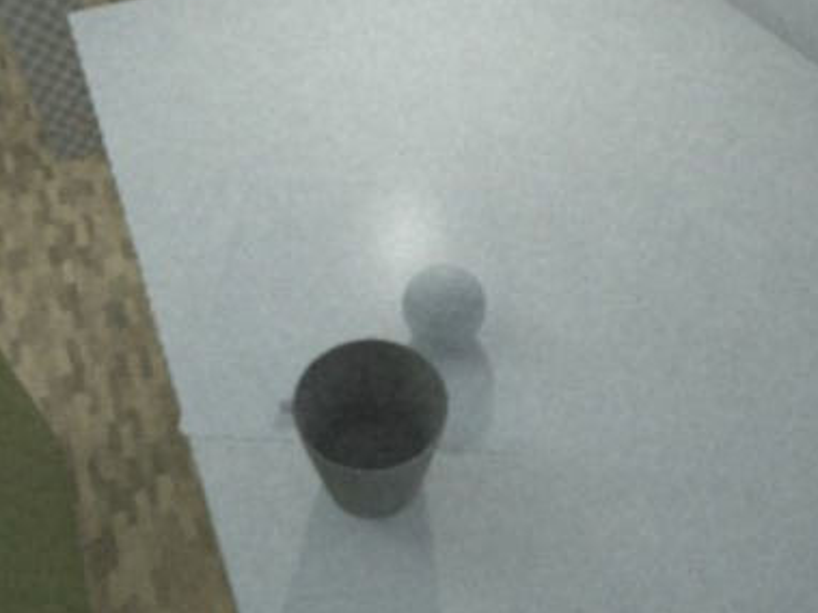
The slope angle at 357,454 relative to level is 0 degrees.
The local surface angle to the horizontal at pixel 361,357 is 83 degrees.
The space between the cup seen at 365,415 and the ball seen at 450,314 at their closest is 0.063 metres.
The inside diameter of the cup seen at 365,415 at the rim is 0.095 metres.
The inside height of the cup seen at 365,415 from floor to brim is 0.087 metres.
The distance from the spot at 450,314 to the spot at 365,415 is 0.097 metres.
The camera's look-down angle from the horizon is 51 degrees.
